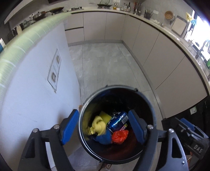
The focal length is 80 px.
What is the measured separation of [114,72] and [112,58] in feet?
1.126

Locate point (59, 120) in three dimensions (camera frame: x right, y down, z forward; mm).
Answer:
(-168, 121, 261)

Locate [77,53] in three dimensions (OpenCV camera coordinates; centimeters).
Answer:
(-48.1, -69.9, 138.0)

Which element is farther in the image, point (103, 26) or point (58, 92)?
point (103, 26)

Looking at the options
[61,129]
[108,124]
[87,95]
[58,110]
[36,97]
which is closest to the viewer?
[61,129]

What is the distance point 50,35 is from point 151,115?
483 mm

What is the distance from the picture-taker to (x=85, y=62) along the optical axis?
1.260 meters

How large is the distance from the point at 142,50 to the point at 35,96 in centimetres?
137.6

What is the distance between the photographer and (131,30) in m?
1.145

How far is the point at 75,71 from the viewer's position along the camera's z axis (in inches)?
45.21

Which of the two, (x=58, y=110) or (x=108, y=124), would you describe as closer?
(x=58, y=110)

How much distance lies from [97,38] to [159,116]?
1.841 meters

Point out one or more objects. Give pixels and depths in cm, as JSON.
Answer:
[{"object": "yellow sponge", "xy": [105, 116], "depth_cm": 37.4}, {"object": "yellow cloth", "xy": [98, 125], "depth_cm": 31.7}, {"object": "black round trash bin", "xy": [149, 106], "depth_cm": 23.0}, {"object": "red plastic bag", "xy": [119, 137], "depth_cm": 29.6}, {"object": "blue cloth", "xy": [103, 137], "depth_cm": 29.8}, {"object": "blue can", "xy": [118, 120], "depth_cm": 34.2}]

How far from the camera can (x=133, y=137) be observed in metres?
0.270

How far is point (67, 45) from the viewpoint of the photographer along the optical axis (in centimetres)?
48.8

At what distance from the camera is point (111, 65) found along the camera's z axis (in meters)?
1.254

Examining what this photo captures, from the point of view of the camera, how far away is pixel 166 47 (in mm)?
607

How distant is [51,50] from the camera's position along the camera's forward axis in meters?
0.248
